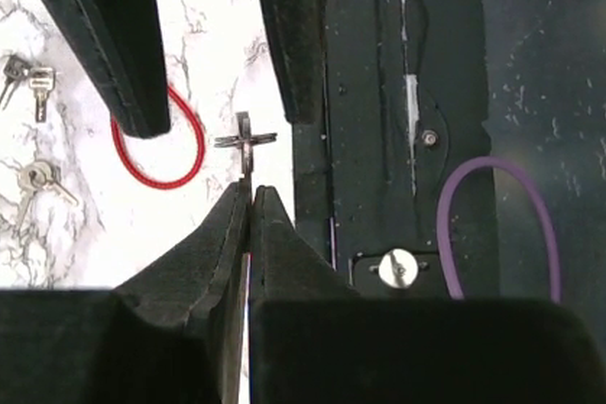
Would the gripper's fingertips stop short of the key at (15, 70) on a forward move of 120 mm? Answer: yes
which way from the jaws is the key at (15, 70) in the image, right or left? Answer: left
